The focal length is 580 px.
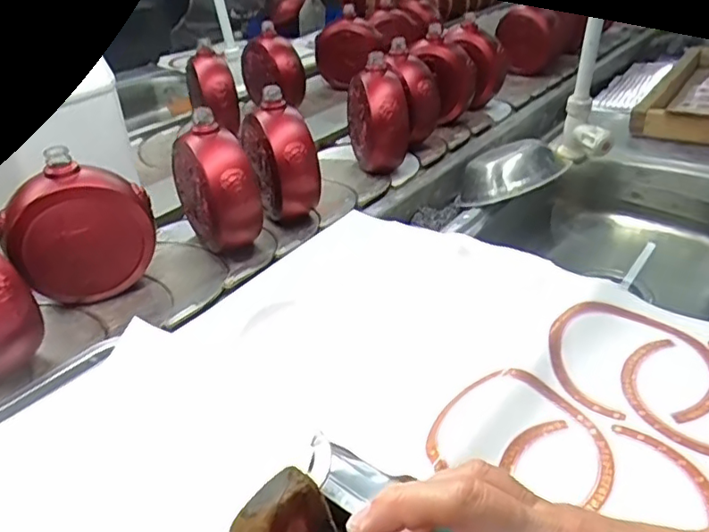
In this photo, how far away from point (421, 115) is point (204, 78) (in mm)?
357

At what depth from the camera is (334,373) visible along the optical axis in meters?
0.630

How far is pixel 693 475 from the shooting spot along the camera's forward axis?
403mm

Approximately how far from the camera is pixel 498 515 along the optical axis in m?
0.221

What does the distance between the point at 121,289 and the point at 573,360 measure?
0.478 m

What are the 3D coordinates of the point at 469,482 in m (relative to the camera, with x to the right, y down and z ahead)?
(0.045, 0.085, 0.228)

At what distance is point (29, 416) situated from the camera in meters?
0.445

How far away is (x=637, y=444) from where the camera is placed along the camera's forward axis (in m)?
0.436

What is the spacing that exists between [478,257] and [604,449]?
26.2 centimetres

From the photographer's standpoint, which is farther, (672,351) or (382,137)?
(382,137)

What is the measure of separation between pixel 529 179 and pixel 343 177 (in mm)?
265

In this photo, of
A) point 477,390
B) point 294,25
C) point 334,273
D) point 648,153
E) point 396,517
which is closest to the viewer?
point 396,517

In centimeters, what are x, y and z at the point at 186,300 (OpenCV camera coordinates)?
(-17.9, 3.7, 62.0)

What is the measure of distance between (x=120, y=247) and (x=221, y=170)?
0.128m

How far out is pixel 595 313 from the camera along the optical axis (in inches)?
21.49

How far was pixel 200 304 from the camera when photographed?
0.596m

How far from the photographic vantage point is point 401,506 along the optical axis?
22.9 centimetres

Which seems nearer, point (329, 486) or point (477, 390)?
point (329, 486)

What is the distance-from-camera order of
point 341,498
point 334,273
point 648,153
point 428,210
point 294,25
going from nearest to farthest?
point 341,498 < point 334,273 < point 428,210 < point 648,153 < point 294,25

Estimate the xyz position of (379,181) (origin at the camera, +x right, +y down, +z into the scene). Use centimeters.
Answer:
(3.4, -11.8, 81.7)

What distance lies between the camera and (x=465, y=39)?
1164 millimetres

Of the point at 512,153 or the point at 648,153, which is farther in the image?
the point at 648,153

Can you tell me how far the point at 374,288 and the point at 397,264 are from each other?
0.132 feet
